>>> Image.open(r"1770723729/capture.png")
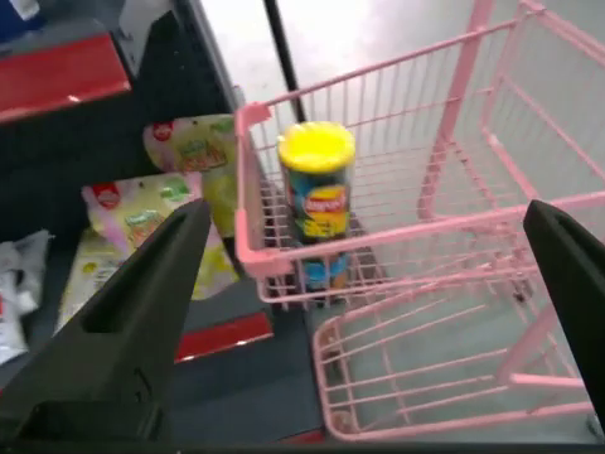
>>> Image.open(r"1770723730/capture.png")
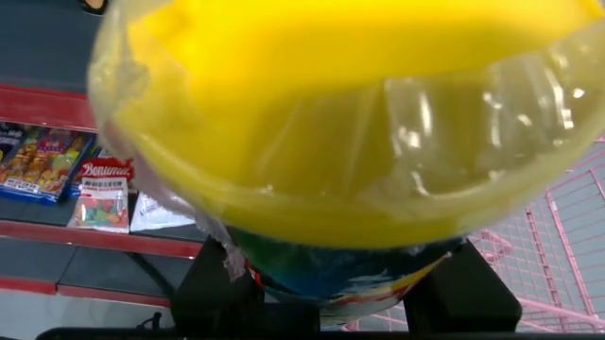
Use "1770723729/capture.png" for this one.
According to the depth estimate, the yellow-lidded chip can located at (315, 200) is 39.2 cm from the camera.
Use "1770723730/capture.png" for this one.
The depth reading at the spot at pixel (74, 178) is 72.3 cm.
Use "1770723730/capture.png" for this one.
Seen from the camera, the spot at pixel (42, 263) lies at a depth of 104.5 cm.
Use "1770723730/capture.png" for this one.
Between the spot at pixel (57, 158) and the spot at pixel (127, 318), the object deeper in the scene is the spot at pixel (127, 318).
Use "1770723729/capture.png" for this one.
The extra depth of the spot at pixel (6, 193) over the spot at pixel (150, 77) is 10.4 cm.
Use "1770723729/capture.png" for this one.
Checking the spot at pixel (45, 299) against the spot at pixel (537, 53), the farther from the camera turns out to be the spot at pixel (537, 53).
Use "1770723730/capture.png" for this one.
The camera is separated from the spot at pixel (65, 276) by 102.7 cm.
